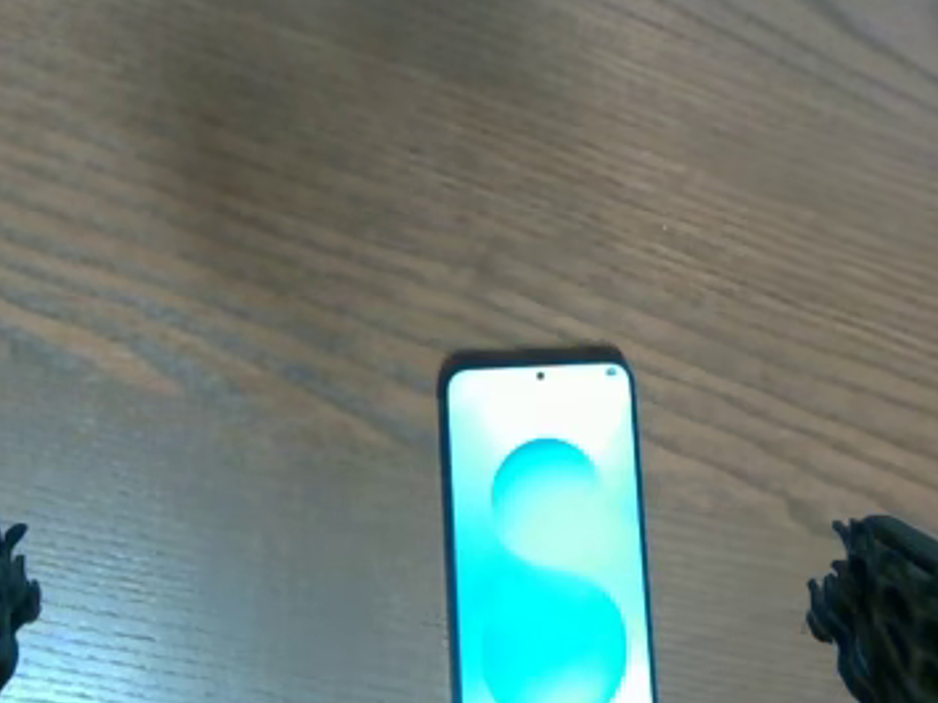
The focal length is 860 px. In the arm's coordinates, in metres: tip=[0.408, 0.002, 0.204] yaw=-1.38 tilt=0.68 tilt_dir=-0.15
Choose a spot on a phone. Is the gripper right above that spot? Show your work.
Phone: pixel (548, 572)
Spot straight below the gripper: (249, 467)
Offset right in the image ≈ 0.106 m
Offset up in the image ≈ -0.037 m
Image right, in the arm's axes = (cos(yaw), sin(yaw)) = (cos(-1.38), sin(-1.38)) = (0.190, -0.982)
Image up, in the arm's axes = (-sin(yaw), cos(yaw)) = (0.982, 0.190)
Move = offset right * image right + offset up * image up = 0.106 * (0.190, -0.982) + (-0.037) * (0.982, 0.190) = (-0.016, -0.111) m
Goal = tip + move = (0.408, 0.002) + (-0.016, -0.111) = (0.392, -0.109) m
Length of the move = sqrt((-0.016)^2 + (-0.111)^2) = 0.112 m
Lined up (within 0.02 m)? 0.112 >= 0.02, so no
